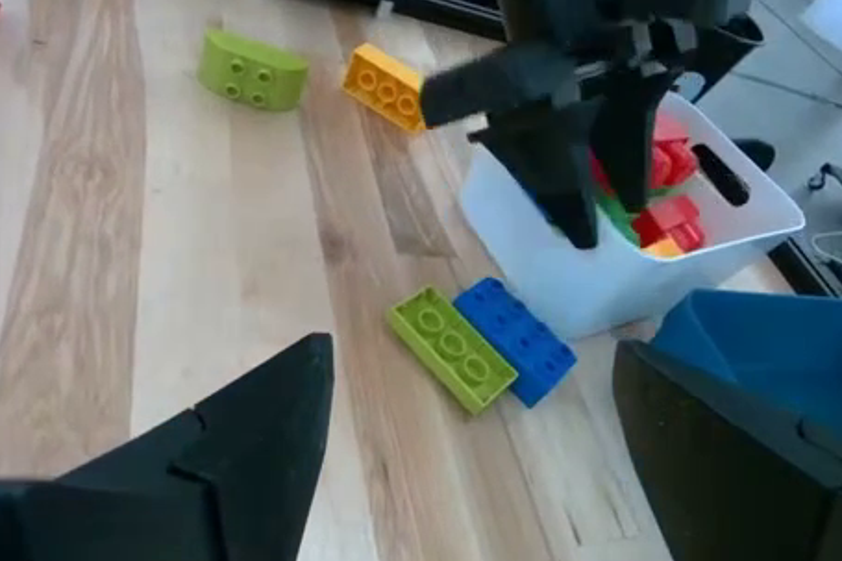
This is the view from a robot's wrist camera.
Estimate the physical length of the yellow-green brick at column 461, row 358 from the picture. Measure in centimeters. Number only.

6.3

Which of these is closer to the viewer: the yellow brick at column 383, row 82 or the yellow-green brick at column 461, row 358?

yellow-green brick

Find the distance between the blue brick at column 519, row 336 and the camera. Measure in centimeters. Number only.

30.1

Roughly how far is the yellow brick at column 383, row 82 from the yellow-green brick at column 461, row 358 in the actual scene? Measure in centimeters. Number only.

20.9

